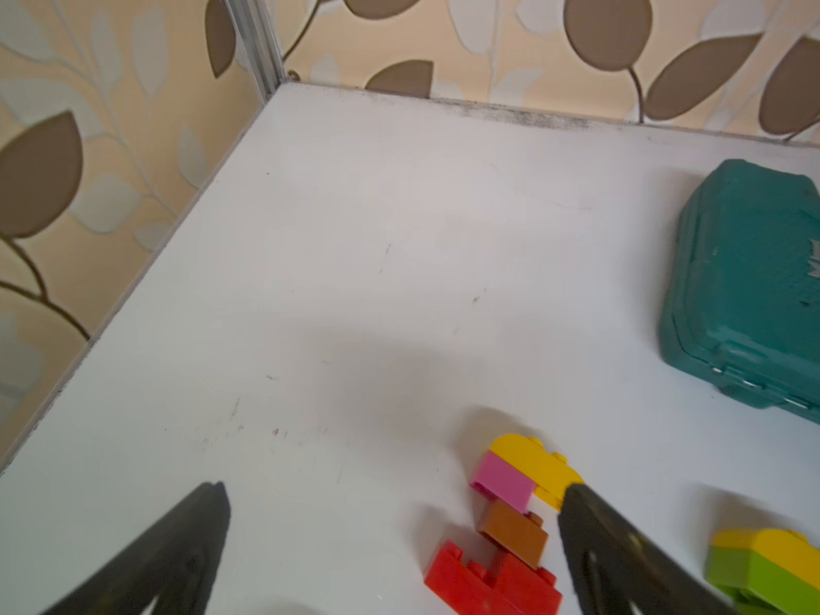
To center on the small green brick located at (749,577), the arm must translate right.
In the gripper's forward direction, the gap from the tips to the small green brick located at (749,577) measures 0.040 meters.
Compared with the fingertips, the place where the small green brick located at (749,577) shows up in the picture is lower.
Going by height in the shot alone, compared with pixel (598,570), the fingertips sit higher.
